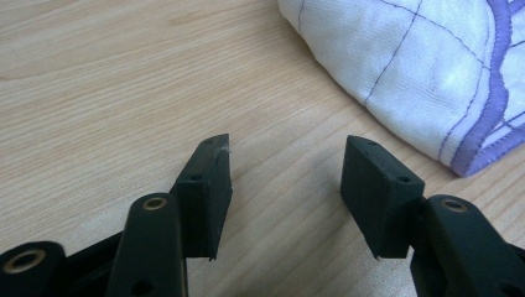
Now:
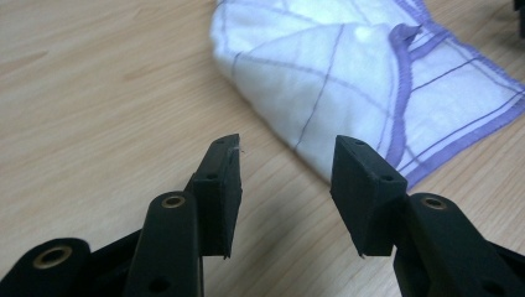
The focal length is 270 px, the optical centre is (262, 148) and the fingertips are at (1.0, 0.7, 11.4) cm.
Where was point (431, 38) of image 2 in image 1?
out of view
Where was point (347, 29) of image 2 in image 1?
out of view
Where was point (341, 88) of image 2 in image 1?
[431, 29]
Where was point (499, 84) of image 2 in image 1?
out of view
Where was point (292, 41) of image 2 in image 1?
out of view
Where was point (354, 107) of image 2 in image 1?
[445, 52]
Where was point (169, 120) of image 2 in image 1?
[219, 67]
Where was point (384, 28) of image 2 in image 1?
out of view
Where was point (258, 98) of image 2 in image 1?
[326, 40]
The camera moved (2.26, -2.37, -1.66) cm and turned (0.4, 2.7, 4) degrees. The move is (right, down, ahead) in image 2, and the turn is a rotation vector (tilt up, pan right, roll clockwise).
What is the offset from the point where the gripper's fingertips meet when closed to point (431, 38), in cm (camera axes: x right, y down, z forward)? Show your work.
Match in image 1: out of view, so can't triangulate
Depth ~ 19.0 cm
Right of the camera = (x - centre x) * depth / focal length = (431 - 262) * 19.0 / 270 = 11.9 cm
Down from the camera = (y - centre y) * depth / focal length = (38 - 148) * 19.0 / 270 = -7.7 cm
Offset = (right, down, depth) - fingertips = (11.9, -7.7, 19.0) - (1.0, 0.7, 11.4) = (10.9, -8.4, 7.6) cm
If I closed now, would that point be between the fingertips? no
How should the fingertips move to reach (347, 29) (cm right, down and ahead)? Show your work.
Match in image 1: out of view, so can't triangulate
Depth ~ 14.3 cm
Right of the camera = (x - centre x) * depth / focal length = (347 - 262) * 14.3 / 270 = 4.5 cm
Down from the camera = (y - centre y) * depth / focal length = (29 - 148) * 14.3 / 270 = -6.3 cm
Offset = (right, down, depth) - fingertips = (4.5, -6.3, 14.3) - (1.0, 0.7, 11.4) = (3.5, -7.0, 2.9) cm
If I closed now, would that point be between the fingertips? no
